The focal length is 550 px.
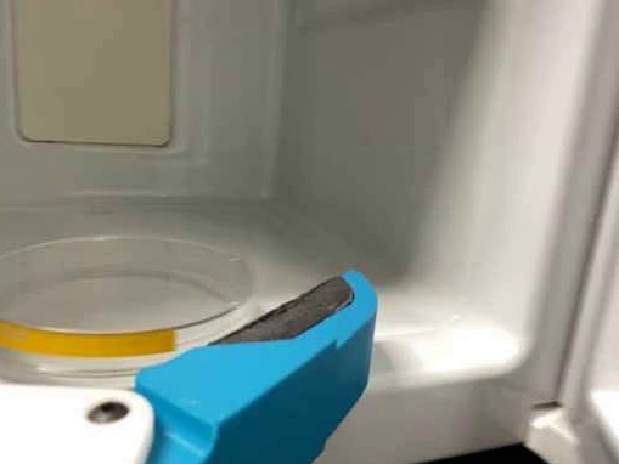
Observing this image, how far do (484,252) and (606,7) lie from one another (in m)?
0.067

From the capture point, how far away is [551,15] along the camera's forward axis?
0.459 ft

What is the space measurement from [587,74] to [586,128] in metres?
0.012

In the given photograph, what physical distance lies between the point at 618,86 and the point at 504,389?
76 mm

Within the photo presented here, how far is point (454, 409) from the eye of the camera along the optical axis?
0.139 metres

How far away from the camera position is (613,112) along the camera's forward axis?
12.9cm

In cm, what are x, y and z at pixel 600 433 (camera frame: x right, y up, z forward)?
(6.6, -4.6, 13.0)

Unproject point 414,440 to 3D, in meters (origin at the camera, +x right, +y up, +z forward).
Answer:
(0.026, -0.051, 0.139)

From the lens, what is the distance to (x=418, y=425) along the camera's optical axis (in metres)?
0.138

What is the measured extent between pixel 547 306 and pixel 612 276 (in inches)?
0.66

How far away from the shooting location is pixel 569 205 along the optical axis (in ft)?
0.440

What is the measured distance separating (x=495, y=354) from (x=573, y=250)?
0.031m

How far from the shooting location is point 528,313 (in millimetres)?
142

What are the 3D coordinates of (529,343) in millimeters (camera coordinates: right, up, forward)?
(55, -28, 141)

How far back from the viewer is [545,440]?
14.5 cm

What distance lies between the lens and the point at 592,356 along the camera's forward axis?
0.134 metres

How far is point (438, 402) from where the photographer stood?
0.137m
